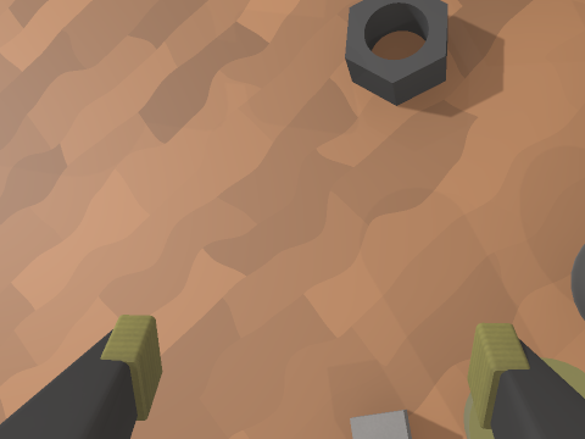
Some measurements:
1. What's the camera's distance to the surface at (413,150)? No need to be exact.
25 cm.
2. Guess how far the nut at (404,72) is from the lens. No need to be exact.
24 cm.
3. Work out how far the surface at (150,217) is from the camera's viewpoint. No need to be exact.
27 cm.
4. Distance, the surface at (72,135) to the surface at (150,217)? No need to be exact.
6 cm.
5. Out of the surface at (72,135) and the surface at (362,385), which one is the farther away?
The surface at (72,135).
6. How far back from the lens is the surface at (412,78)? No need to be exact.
24 cm.
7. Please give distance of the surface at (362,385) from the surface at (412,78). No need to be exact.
12 cm.
